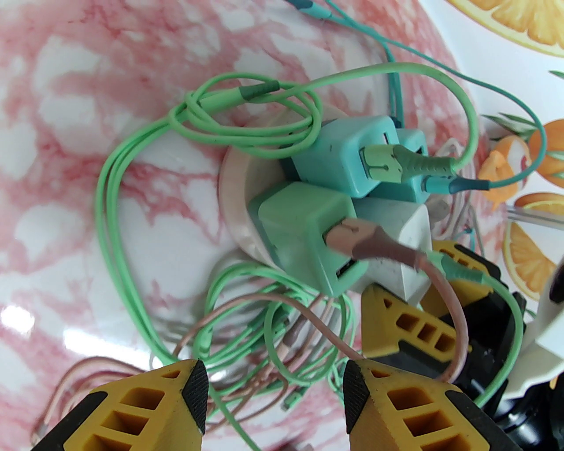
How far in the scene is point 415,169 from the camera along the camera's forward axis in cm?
9.8

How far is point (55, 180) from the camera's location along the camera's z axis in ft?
0.36

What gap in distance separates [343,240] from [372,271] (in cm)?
4.7

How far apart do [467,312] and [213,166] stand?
17.0 cm

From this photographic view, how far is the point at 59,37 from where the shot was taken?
9.1 centimetres

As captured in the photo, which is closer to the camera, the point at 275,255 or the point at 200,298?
the point at 275,255

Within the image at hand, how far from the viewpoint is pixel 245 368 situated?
0.629 feet

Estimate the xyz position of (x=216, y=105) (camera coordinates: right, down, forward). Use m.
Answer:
(-0.026, -0.054, 0.124)

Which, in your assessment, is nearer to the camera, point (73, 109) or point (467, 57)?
point (73, 109)

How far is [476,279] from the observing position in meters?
0.11

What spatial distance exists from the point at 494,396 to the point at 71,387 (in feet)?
0.77

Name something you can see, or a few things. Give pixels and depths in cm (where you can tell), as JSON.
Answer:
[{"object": "white plug", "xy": [406, 237]}, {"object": "round pinkish socket", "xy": [231, 194], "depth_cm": 14.8}]

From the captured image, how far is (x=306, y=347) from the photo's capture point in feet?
0.72

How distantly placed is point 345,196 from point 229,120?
0.08 meters

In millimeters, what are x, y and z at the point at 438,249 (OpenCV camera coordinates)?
(95, 13, 152)

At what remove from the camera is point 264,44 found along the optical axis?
6.20 inches

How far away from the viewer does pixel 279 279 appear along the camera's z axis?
18.3 cm

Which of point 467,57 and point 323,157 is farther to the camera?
point 467,57
